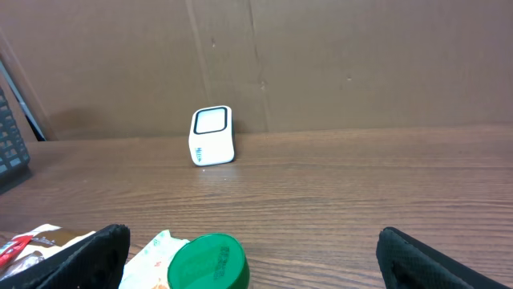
**By how much, and which way, is the scanner off to the side of the gripper (inches)? Tell me briefly.**
About 3 inches to the left, I think.

**Gripper needs to face the green lid. What's the shift across and up/down (inches)? Tell me briefly.**
Shift 2 inches to the left and 4 inches down.

**How far away along the pointing direction is the green lid from the gripper fingertips (inches)? Tell me briefly.**
Around 3 inches to go.

**What is the forward (approach-axis) distance from the jaw tips to the scanner (inches)? Tell me briefly.**
Still 16 inches.

